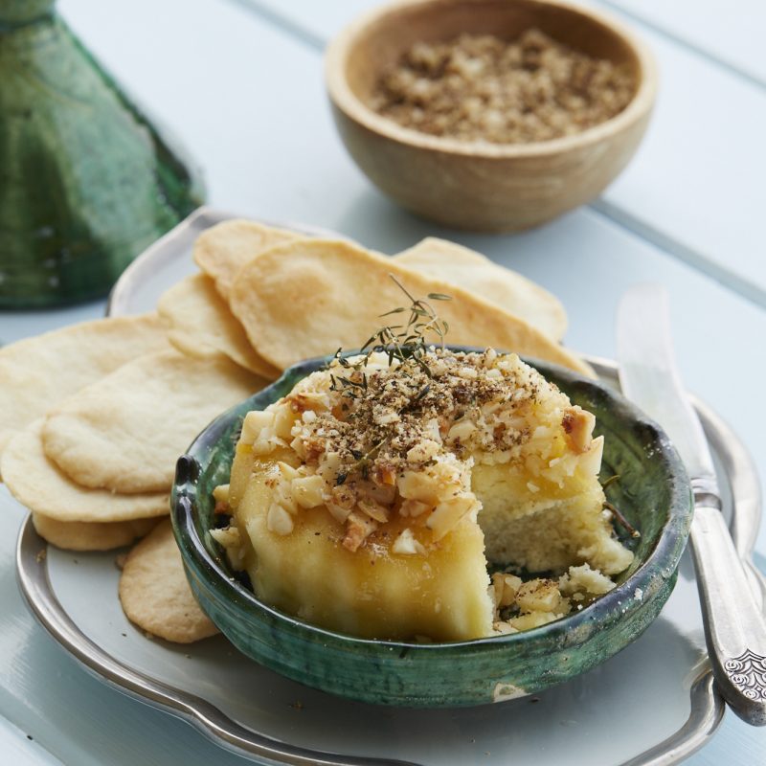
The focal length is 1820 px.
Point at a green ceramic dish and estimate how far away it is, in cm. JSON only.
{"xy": [448, 662], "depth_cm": 46.3}
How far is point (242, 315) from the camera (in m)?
0.591
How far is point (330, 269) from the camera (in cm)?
60.4
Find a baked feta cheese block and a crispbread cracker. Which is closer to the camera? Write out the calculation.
Baked feta cheese block: at (421, 500), depth ~ 48.0 cm
Crispbread cracker: at (356, 303), depth ~ 59.8 cm
Comparison: 48.0 < 59.8
Answer: baked feta cheese block
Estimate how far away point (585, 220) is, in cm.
77.2
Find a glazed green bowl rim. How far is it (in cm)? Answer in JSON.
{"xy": [573, 621], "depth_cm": 46.8}
